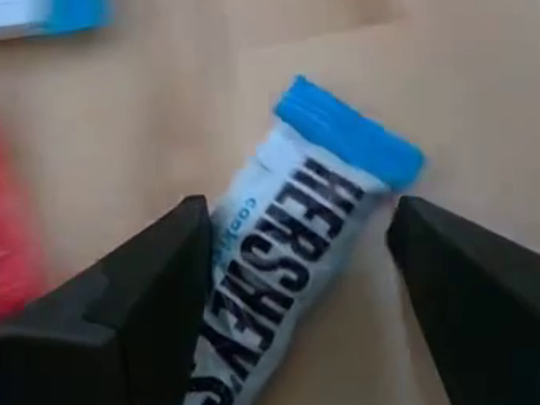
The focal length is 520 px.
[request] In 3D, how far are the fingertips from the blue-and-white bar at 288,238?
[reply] 0.012 m.
